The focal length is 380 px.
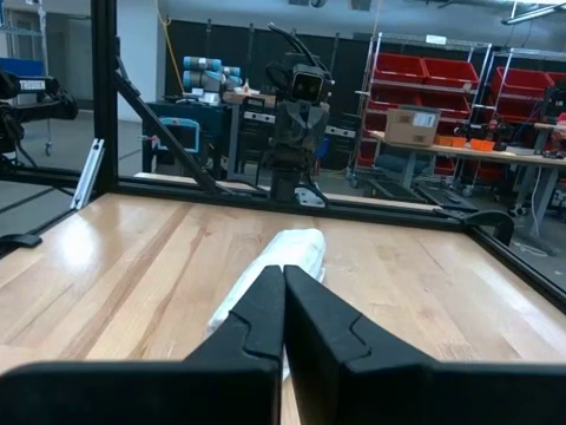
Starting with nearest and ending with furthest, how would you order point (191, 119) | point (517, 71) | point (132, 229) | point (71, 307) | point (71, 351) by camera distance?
1. point (71, 351)
2. point (71, 307)
3. point (132, 229)
4. point (191, 119)
5. point (517, 71)

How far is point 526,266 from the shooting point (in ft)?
2.014

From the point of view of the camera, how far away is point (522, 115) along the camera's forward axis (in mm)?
3818

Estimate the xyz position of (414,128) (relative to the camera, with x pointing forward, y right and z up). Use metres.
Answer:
(2.766, 0.912, 0.592)

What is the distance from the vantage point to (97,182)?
0.713 meters

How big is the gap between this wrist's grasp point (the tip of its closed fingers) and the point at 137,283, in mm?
378

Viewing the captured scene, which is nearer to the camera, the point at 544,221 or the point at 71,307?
the point at 71,307

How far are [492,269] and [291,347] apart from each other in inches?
24.81

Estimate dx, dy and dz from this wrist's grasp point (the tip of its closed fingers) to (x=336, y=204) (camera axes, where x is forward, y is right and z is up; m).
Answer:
(0.686, 0.107, 0.035)

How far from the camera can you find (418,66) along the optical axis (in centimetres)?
377.3

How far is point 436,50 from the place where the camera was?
3.872 metres

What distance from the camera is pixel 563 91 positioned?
3.691 metres

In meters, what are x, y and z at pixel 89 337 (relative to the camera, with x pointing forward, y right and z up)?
(0.342, -0.183, -0.118)

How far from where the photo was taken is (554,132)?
329.5 cm

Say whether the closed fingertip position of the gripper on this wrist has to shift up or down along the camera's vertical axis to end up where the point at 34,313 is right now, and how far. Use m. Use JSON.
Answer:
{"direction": "down", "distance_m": 0.083}

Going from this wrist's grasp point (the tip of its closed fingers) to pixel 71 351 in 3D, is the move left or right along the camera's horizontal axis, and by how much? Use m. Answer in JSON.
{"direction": "left", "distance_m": 0.189}

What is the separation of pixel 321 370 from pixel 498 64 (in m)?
4.580

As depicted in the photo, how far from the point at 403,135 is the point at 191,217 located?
2.412 meters

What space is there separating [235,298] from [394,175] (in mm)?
3152

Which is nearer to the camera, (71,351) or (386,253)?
(71,351)

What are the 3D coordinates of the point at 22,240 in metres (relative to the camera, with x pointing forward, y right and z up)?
(0.486, -0.355, -0.038)

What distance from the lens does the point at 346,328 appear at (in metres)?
0.070

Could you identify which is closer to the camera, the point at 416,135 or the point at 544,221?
the point at 416,135

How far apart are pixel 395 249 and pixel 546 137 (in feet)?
11.629

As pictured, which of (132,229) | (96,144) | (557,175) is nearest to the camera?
(132,229)

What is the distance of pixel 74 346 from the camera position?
328 mm

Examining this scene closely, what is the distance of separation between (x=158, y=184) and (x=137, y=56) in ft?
12.746
